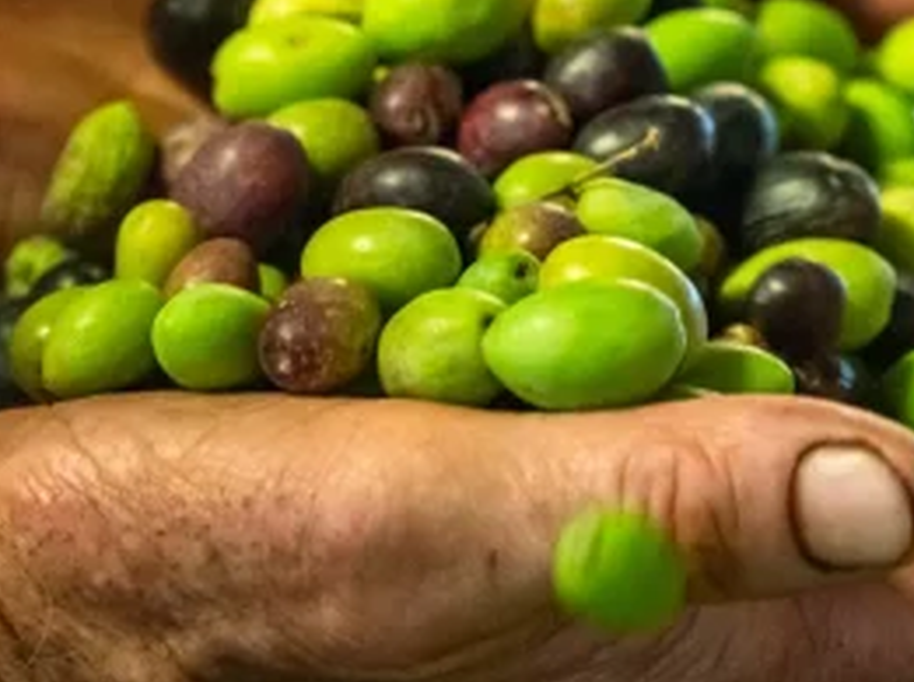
> Now find how far the black olive located at (421,187) is from the green olive located at (586,347).
6.2 cm
> How about the purple olive located at (246,183), does it exceed 4 cm across?
nope
> What's the z-distance of the green olive located at (586,347) from the camera?
49.4 cm
> For a 4 cm opening, is the green olive located at (586,347) narrow enough?
yep
> How long is the green olive located at (586,347) at its longest point?
2.5 cm
